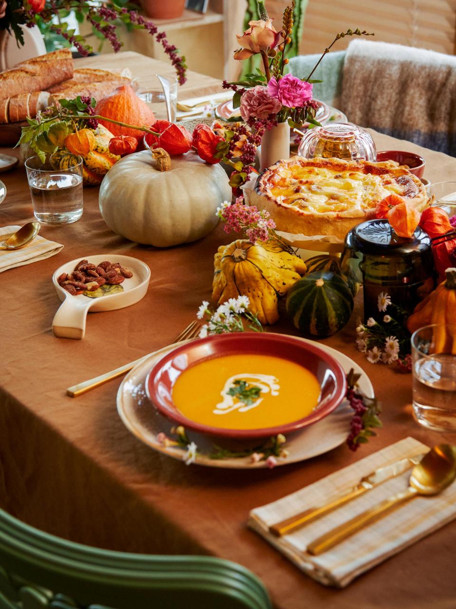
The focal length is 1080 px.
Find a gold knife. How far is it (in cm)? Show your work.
Location: (345, 496)
Edge pixels: (273, 534), (423, 455)
Span in the image = sqrt((423 - 273)**2 + (534 - 455)**2) = 170 px
True span ~ 16.2 cm
Depth = focal length * true span / span in the image = 1080 * 16.2 / 170 = 102.9 cm
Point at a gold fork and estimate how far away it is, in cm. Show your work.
Location: (128, 367)
Edge pixels: (69, 395), (200, 326)
Span in the image = sqrt((200 - 69)**2 + (395 - 326)**2) = 148 px
True span ~ 17.1 cm
Depth = focal length * true span / span in the image = 1080 * 17.1 / 148 = 124.8 cm
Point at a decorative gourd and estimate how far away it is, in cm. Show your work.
Location: (163, 198)
Edge pixels: (99, 201), (230, 195)
Span in the image = sqrt((230 - 99)**2 + (201 - 195)**2) = 131 px
True span ~ 18.9 cm
Depth = focal length * true span / span in the image = 1080 * 18.9 / 131 = 155.8 cm
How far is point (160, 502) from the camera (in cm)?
105.8
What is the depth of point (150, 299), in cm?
144.0
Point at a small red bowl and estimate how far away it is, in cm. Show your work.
Location: (237, 346)
Edge pixels: (146, 379), (345, 376)
Span in the image = sqrt((345 - 146)**2 + (379 - 376)**2) = 199 px
True span ~ 21.5 cm
Depth = focal length * true span / span in the image = 1080 * 21.5 / 199 = 116.7 cm
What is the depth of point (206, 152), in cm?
160.0
